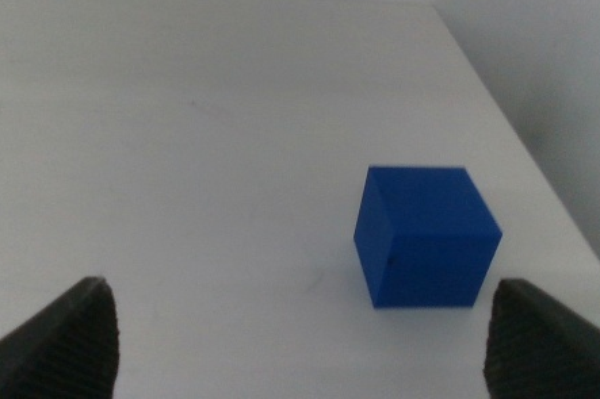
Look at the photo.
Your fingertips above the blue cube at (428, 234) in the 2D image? No.
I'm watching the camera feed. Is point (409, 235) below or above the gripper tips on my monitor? Point (409, 235) appears above the gripper tips in the frame.
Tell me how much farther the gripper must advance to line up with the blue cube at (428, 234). 14.2 cm forward.
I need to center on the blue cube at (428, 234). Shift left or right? Pretty sure it's right.
